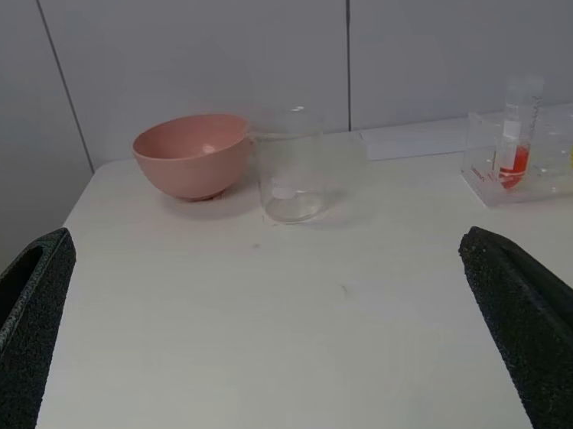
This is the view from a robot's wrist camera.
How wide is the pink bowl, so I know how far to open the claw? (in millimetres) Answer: 129 millimeters.
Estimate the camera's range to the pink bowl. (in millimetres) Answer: 557 millimeters.
